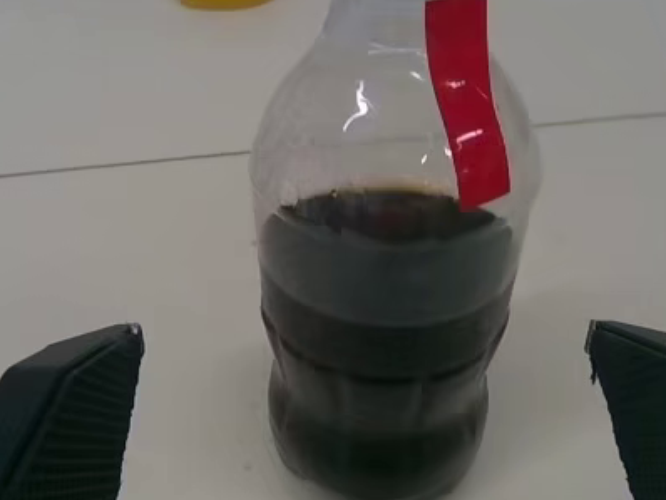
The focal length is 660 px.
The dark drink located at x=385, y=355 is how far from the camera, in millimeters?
144 mm from the camera.
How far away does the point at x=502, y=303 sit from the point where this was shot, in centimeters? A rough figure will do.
Roughly 16 cm from the viewpoint.
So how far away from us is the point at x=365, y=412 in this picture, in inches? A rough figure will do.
Somewhere near 6 in.
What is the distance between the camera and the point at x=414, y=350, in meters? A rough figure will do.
It's about 0.14 m away.
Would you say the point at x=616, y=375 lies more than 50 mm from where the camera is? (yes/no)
yes
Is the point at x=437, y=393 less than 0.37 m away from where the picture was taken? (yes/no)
yes
